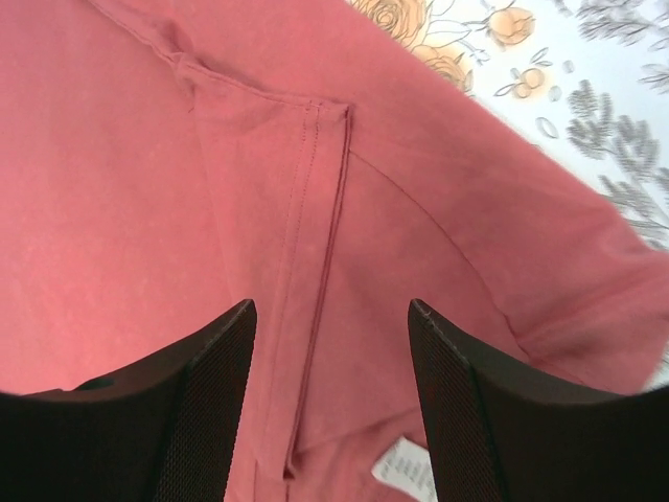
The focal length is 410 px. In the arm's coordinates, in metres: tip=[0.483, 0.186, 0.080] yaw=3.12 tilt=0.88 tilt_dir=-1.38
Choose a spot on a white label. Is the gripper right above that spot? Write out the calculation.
White label: pixel (402, 470)
Going straight down, the gripper lands at: (363, 291)
Error right in the picture ≈ 0.020 m
Error up in the picture ≈ -0.090 m
Picture right, in the arm's axes = (cos(yaw), sin(yaw)) = (cos(3.12), sin(3.12)) = (-1.000, 0.022)
Picture up, in the arm's axes = (-sin(yaw), cos(yaw)) = (-0.022, -1.000)
Move = error right × picture right + error up × picture up = 0.020 × (-1.000, 0.022) + (-0.090) × (-0.022, -1.000) = (-0.018, 0.090) m
Target = tip + move = (0.483, 0.186) + (-0.018, 0.090) = (0.465, 0.276) m
Length of the move = √((-0.018)² + 0.090²) = 0.092 m
Lined up (within 0.02 m)? 0.092 ≥ 0.02, so no
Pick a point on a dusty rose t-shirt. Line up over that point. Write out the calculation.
Dusty rose t-shirt: pixel (207, 154)
Going straight down, the gripper lands at: (363, 291)
Error right in the picture ≈ -0.087 m
Error up in the picture ≈ 0.074 m
Picture right, in the arm's axes = (cos(yaw), sin(yaw)) = (cos(3.12), sin(3.12)) = (-1.000, 0.022)
Picture up, in the arm's axes = (-sin(yaw), cos(yaw)) = (-0.022, -1.000)
Move = error right × picture right + error up × picture up = -0.087 × (-1.000, 0.022) + 0.074 × (-0.022, -1.000) = (0.085, -0.076) m
Target = tip + move = (0.483, 0.186) + (0.085, -0.076) = (0.568, 0.110) m
Length of the move = √(0.085² + (-0.076)²) = 0.114 m
Lined up to begin with (within 0.02 m)? 0.114 ≥ 0.02, so no
